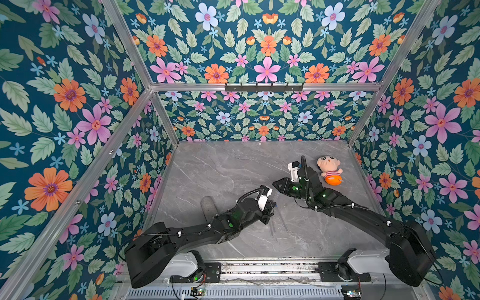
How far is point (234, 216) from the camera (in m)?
0.638
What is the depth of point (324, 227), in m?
0.875
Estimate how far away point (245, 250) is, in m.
0.812
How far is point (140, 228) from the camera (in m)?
0.900
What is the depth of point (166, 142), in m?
1.170
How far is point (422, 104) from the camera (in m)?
0.744
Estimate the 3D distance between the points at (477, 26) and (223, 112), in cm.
102.8
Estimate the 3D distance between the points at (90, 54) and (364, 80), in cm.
117.6
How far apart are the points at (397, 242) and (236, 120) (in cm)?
94.2
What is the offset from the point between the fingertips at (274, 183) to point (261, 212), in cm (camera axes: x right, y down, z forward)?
-6.3, 9.2, -11.8
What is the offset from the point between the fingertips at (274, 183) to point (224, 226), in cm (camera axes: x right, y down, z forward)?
-18.6, 10.9, -21.8
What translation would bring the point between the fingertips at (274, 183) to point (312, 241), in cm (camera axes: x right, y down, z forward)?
17.8, 26.6, 1.5
